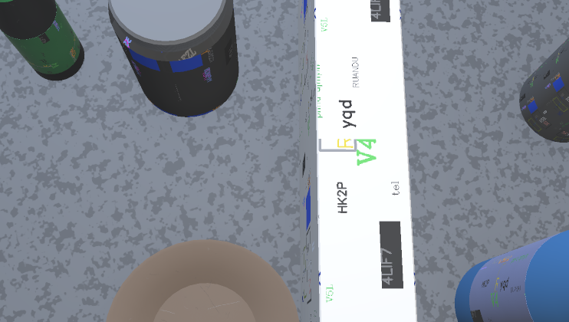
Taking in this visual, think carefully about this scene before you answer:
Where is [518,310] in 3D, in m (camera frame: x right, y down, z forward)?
(0.140, 0.090, 0.405)

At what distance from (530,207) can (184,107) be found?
0.295 metres

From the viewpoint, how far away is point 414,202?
55.8cm

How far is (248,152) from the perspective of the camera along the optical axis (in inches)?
22.23

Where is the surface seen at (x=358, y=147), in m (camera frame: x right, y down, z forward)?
(0.041, -0.008, 0.378)

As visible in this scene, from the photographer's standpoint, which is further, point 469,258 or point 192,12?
point 469,258

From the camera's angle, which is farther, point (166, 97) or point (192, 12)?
point (166, 97)

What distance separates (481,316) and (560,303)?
0.418ft

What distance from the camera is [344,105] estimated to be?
0.385 meters

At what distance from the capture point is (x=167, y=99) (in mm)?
527

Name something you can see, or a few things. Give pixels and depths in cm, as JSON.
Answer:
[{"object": "bottle", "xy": [32, 22], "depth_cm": 48.2}, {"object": "jar", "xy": [177, 36], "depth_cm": 43.5}]

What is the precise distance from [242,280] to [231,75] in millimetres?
161

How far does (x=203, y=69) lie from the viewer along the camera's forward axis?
48.0 cm

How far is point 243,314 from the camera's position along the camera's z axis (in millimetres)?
527

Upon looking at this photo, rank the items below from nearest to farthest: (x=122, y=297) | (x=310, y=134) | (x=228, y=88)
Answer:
(x=310, y=134)
(x=122, y=297)
(x=228, y=88)

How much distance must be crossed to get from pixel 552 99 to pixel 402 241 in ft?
0.751

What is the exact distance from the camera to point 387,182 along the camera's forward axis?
0.374 metres

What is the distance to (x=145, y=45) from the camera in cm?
44.2
